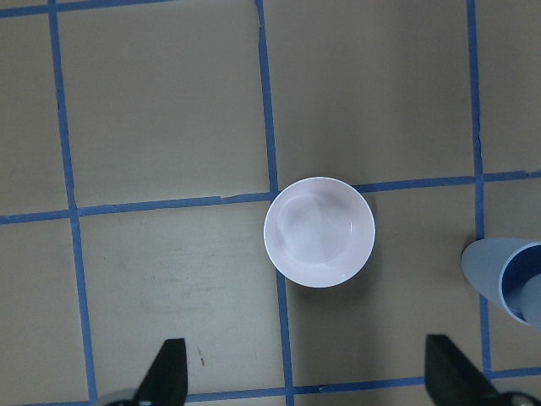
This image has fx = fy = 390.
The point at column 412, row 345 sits 0.475 meters from the camera.
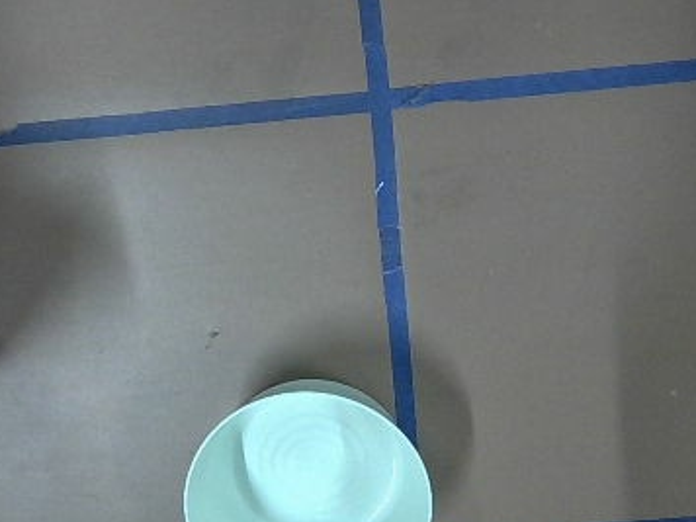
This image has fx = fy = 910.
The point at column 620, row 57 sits 0.422 meters from the camera.
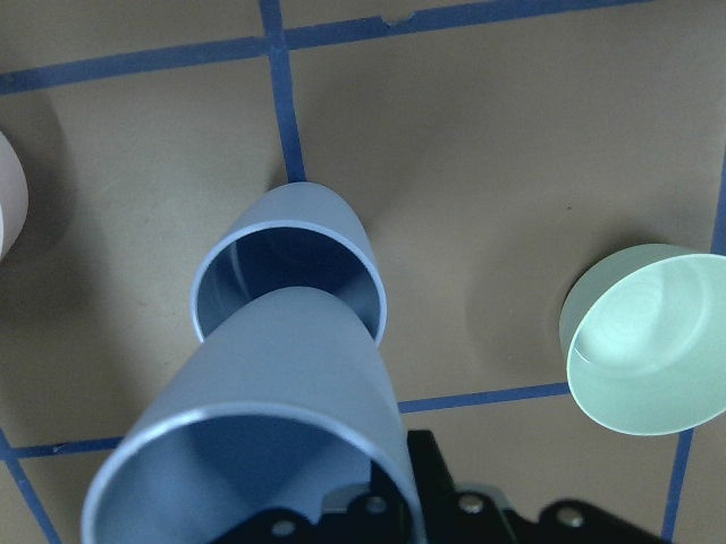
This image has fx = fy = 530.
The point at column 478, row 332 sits 0.339 meters from the camera.
